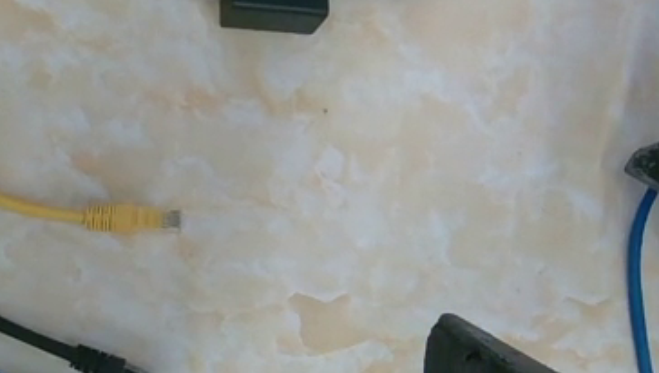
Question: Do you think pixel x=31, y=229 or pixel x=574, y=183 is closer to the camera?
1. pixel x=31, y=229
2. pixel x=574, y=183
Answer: 1

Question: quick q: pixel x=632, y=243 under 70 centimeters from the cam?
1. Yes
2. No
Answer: 1

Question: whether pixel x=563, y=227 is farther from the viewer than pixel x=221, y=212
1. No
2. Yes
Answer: 2

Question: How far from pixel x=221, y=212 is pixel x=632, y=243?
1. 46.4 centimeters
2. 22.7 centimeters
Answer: 2

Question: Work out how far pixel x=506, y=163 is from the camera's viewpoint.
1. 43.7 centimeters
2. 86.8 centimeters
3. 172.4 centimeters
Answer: 1

